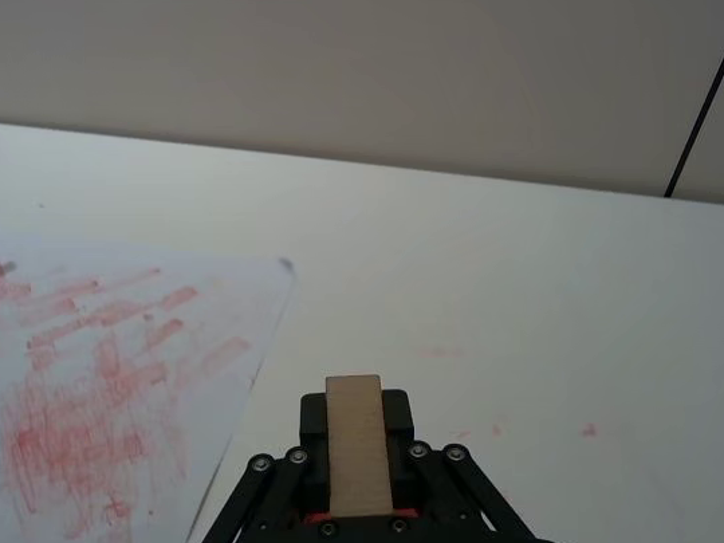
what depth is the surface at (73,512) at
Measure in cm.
22
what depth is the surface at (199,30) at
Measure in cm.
39
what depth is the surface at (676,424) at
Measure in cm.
26
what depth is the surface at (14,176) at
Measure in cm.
42
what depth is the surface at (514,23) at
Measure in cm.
34
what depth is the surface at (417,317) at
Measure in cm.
31
